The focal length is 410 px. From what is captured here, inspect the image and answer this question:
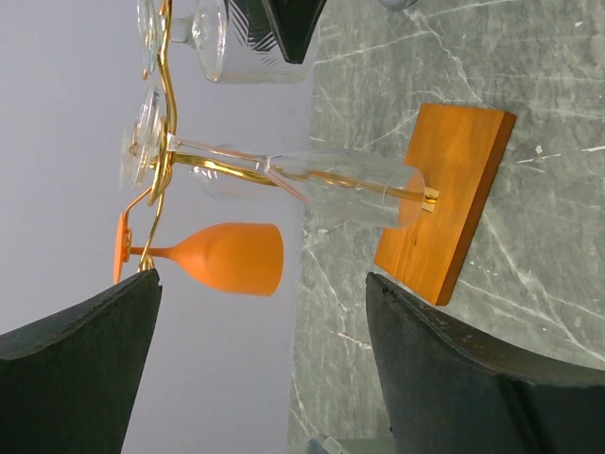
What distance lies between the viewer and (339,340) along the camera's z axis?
639mm

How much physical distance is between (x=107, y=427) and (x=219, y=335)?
63.3 centimetres

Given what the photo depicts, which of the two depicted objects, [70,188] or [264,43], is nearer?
[264,43]

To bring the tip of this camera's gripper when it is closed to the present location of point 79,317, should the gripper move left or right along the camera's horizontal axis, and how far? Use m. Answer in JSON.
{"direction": "left", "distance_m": 0.037}

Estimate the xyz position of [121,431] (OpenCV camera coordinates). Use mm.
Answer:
(-51, 58, 111)

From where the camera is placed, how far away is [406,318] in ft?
0.332

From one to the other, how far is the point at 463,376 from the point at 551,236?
36.1 centimetres

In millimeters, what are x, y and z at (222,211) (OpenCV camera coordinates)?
(-142, -28, 718)

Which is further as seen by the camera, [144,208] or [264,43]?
[144,208]

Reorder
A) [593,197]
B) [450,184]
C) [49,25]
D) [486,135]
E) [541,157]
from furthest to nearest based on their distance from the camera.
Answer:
[49,25] > [450,184] > [486,135] > [541,157] > [593,197]

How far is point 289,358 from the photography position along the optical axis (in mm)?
768

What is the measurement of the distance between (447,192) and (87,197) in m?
0.519

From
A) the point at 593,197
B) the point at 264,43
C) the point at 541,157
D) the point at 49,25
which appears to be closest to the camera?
the point at 264,43

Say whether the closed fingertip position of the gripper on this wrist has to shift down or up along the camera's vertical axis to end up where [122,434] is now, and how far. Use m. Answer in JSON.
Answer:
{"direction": "down", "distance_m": 0.040}

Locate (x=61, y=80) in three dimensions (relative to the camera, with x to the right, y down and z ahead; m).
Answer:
(-0.368, -0.224, 0.600)

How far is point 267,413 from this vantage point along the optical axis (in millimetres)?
746

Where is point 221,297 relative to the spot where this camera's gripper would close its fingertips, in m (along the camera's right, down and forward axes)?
(-0.128, 0.106, 0.564)

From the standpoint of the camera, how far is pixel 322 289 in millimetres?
698

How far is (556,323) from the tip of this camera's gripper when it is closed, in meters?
0.324

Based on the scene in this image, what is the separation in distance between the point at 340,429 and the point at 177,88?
0.609 metres

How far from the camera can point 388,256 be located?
53.1cm

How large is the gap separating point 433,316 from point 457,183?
0.376m

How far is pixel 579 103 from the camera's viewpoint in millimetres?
366

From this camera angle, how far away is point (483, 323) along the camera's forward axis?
425 mm

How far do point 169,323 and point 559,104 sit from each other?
60.5 centimetres

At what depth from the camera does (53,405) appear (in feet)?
0.247
